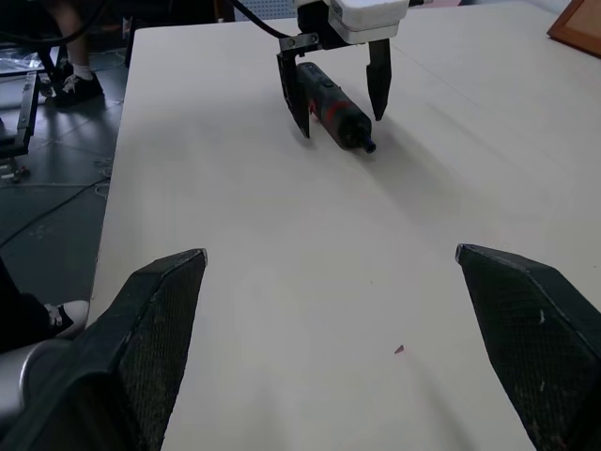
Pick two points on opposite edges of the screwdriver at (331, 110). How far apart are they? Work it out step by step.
Physical size ≈ 3.5 cm
Edge pixels: (319, 122), (347, 96)
Size in pixels = sqrt((347 - 319)^2 + (122 - 96)^2) = 38 px
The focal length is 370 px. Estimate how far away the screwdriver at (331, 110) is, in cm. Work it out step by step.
Depth = focal length * physical size / size in pixels = 370 * 3.5 / 38 = 34.1 cm
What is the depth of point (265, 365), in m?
0.192
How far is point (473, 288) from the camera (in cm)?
9.5
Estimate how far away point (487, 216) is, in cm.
27.3
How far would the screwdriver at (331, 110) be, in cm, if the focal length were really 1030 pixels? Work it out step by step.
Depth = focal length * physical size / size in pixels = 1030 * 3.5 / 38 = 94.9 cm
